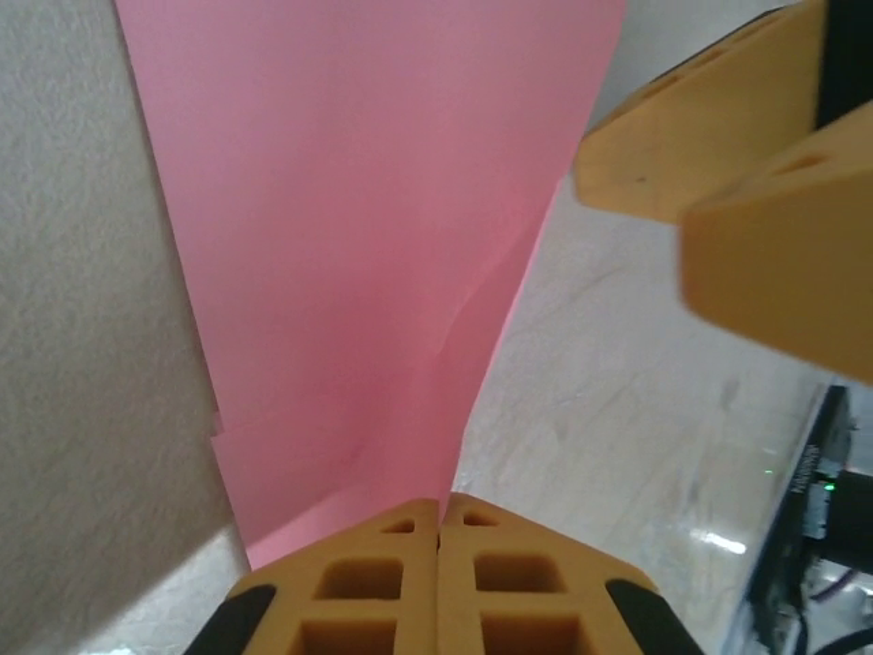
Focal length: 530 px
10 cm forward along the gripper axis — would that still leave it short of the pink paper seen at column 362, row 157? Nope.
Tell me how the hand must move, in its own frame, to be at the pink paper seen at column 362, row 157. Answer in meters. 0.016 m left, 0.054 m up, 0.047 m forward.
